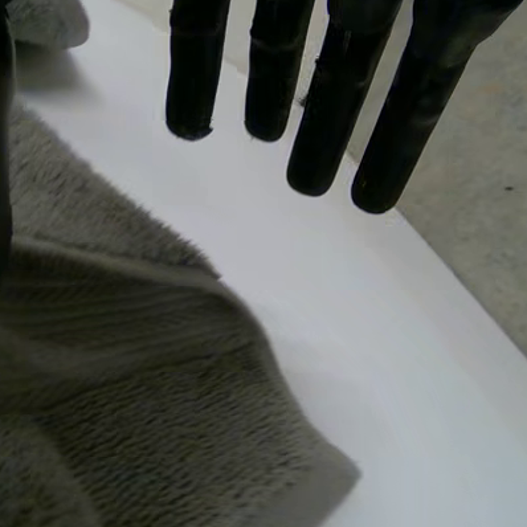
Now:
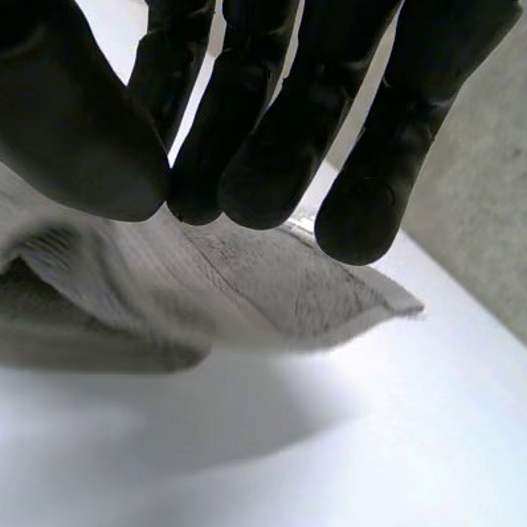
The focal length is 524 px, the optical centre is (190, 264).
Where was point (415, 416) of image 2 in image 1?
out of view
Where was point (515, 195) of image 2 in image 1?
out of view
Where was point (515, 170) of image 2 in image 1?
out of view
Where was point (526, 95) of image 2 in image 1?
out of view
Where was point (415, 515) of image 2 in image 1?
out of view
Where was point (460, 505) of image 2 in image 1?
out of view
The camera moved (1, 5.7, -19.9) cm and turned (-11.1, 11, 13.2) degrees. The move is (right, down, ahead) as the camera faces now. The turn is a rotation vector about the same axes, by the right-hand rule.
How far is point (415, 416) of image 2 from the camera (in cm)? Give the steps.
Match in image 1: out of view, so can't triangulate
Depth by eye: about 37.5 cm
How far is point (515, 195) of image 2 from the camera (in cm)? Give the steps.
Match in image 1: out of view, so can't triangulate
Depth by eye: about 58.7 cm
